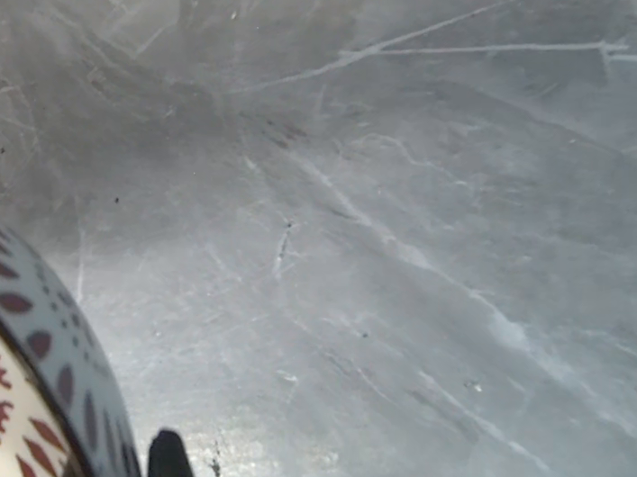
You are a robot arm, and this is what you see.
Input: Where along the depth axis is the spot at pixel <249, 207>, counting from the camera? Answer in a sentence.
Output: Looking through the camera, the spot at pixel <249, 207> is about 0.218m away.
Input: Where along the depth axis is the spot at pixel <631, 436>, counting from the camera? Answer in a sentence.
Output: Looking through the camera, the spot at pixel <631, 436> is about 0.264m away.
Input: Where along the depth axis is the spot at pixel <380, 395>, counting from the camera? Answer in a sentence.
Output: Looking through the camera, the spot at pixel <380, 395> is about 0.239m away.
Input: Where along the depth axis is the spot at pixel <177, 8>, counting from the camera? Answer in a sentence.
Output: Looking through the camera, the spot at pixel <177, 8> is about 0.202m away.
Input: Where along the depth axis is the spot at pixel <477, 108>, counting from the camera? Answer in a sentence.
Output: Looking through the camera, the spot at pixel <477, 108> is about 0.236m away.
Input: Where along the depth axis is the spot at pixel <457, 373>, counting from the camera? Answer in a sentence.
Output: Looking through the camera, the spot at pixel <457, 373> is about 0.245m away.
